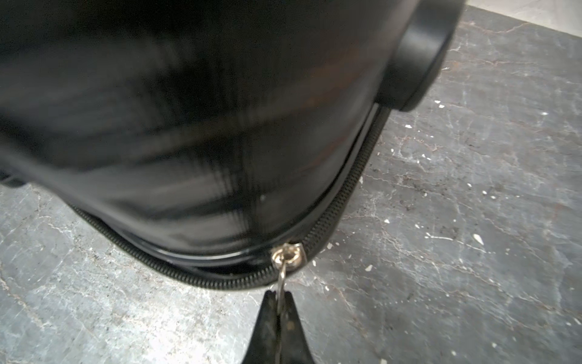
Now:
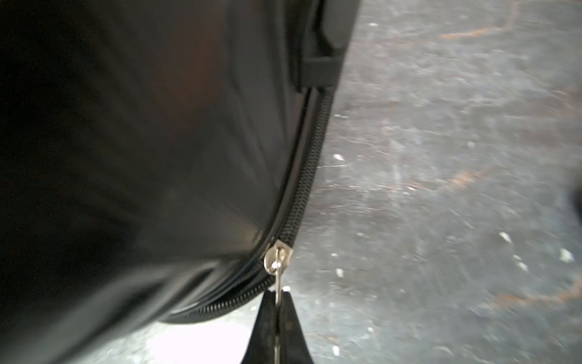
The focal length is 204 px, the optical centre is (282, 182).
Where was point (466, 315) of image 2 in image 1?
out of view
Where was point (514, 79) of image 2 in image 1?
out of view
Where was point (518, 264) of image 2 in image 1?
out of view
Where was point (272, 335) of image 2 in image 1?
on the gripper
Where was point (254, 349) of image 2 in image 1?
on the gripper
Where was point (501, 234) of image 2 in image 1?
out of view
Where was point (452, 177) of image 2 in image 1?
out of view
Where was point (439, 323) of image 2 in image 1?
out of view
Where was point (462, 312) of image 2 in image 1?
out of view
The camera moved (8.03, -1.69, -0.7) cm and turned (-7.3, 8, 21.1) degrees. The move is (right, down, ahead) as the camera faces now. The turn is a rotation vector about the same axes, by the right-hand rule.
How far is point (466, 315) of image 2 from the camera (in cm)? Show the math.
Same point in image 1: out of view, so can't triangulate
Depth by eye ≈ 17.0 cm
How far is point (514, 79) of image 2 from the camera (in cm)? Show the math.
Same point in image 1: out of view, so can't triangulate
Depth by eye ≈ 22.4 cm
